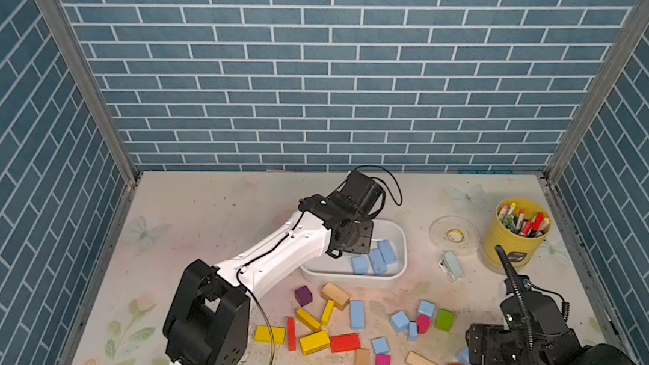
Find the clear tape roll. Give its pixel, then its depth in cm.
(455, 235), 110.2 cm
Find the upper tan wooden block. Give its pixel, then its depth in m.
(331, 292), 0.977 m
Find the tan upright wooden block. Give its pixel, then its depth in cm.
(361, 364), 88.8 cm
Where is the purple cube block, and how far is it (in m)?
(304, 297), 0.972 m
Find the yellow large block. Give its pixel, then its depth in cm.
(311, 343), 89.8 cm
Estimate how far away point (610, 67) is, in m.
0.996
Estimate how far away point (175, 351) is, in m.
0.565
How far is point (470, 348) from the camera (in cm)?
70.6
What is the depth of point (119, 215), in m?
1.201
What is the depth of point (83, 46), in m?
0.975
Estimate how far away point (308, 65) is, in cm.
101.3
